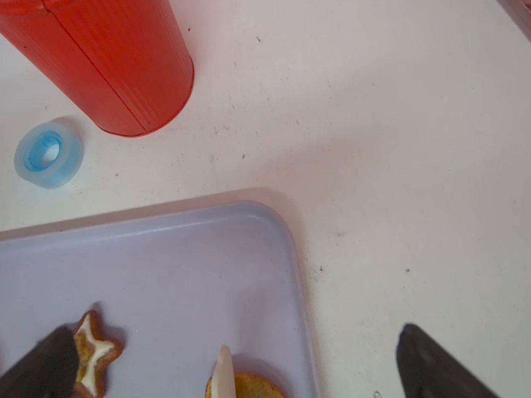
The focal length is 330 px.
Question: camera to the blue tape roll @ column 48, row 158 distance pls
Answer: 29.9 centimeters.

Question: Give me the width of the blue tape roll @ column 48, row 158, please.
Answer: 5.9 centimeters.

